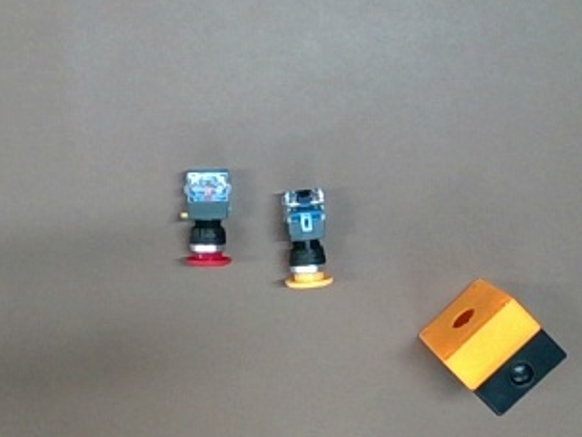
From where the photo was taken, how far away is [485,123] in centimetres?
62.3

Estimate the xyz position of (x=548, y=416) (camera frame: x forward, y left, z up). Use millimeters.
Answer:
(669, -225, -175)

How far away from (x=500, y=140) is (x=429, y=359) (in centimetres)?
19.3

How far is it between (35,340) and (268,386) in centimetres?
20.4

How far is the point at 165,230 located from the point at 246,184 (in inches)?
3.01

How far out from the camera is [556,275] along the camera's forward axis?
0.649 m

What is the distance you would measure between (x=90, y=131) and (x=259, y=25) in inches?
6.22

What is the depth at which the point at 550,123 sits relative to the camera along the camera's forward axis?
629 mm

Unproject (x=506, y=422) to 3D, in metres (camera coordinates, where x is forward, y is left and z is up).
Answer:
(0.666, -0.189, -0.180)

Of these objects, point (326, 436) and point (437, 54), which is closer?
point (437, 54)

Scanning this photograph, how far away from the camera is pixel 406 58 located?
1.995ft

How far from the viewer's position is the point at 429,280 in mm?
638

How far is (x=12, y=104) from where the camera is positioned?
1.900 feet

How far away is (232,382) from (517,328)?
0.773 feet

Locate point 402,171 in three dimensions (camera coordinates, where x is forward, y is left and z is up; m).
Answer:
(0.621, -0.090, 0.038)

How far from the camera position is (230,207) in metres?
0.610

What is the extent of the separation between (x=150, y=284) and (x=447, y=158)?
0.266 metres

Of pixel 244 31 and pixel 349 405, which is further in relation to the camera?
pixel 349 405

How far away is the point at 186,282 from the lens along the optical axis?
616mm

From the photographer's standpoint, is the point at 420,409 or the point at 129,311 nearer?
the point at 129,311

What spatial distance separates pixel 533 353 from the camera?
1.895 feet
